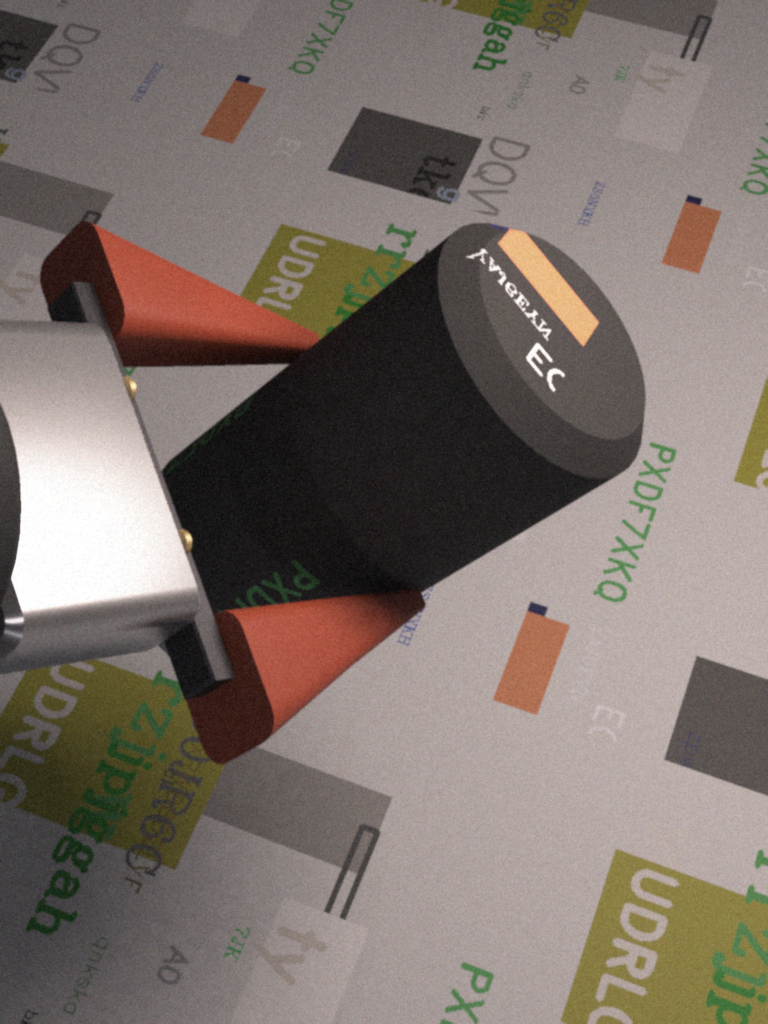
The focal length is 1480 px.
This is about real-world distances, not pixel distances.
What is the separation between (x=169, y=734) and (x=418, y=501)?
213 millimetres

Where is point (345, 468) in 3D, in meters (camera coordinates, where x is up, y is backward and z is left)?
(0.009, -0.315, 0.008)

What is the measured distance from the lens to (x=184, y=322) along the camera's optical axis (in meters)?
0.318

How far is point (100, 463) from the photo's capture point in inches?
10.99

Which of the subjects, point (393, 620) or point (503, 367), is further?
point (393, 620)

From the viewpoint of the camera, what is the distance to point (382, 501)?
1.029ft

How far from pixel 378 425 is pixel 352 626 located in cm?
4.3

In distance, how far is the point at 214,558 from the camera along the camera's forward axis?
343 mm

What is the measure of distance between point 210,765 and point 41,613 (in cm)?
24.2

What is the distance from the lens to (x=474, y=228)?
1.030 feet

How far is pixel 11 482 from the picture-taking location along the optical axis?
0.793 feet

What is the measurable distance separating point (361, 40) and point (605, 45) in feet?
0.361

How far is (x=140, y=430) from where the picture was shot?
0.952 ft

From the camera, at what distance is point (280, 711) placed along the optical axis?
0.284 metres

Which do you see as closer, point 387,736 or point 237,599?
point 237,599

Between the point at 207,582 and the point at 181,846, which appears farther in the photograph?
the point at 181,846

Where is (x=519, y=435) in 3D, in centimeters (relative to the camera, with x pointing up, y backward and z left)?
(1.5, -29.3, -2.7)
